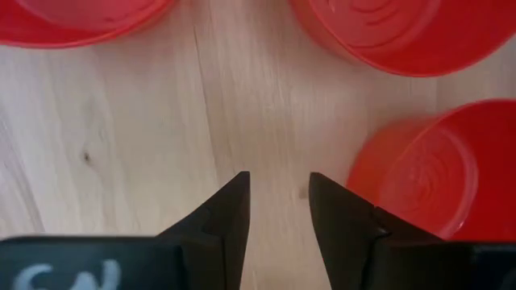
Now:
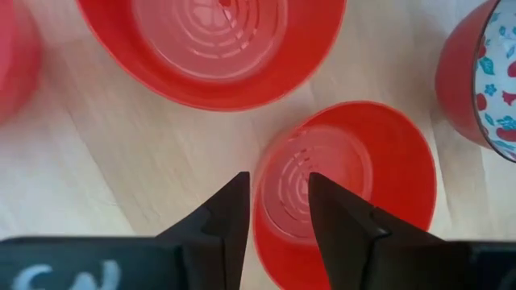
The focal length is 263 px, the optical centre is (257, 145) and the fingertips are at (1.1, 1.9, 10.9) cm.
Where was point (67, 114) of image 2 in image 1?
[193, 43]
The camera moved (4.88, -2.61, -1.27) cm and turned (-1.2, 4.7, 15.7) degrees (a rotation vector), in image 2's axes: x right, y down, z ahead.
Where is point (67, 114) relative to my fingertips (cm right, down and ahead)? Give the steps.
In image 1: (193, 43)
Lens distortion: small
Without the rotation = (193, 43) rotated by (1.2, -4.7, -15.7) degrees = (142, 59)
Disparity in x = 142 - 67 = 75 px
Pixels from centre = 142 - 257 = -115 px
Depth = (focal length × move right - pixels from centre × move ahead) / disparity = (263 × 4.88 - (-115) × (-1.27)) / 75 = (1283.44 - 146.05) / 75 = 1137.39 / 75 = 15.2 cm
Right of the camera ≈ -11.2 cm
Down from the camera ≈ -1.8 cm
Offset = (right, down, depth) - fingertips = (-11.2, -1.8, 15.2) - (1.1, 1.9, 10.9) = (-12.3, -3.7, 4.3) cm
If I closed now, would that point be between the fingertips? no
